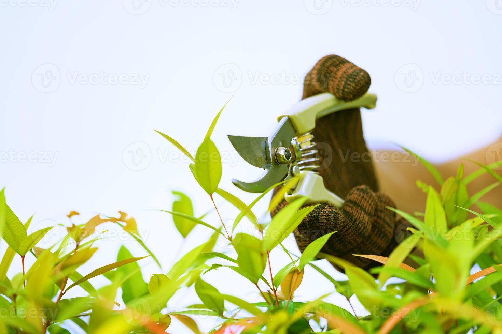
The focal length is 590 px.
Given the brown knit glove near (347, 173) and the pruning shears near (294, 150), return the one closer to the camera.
pruning shears
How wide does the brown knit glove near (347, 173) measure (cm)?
8.8
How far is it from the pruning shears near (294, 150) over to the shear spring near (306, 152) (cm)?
1.8
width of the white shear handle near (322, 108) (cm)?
1.7
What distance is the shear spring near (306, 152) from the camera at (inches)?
18.0
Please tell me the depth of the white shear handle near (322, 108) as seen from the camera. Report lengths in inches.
18.6
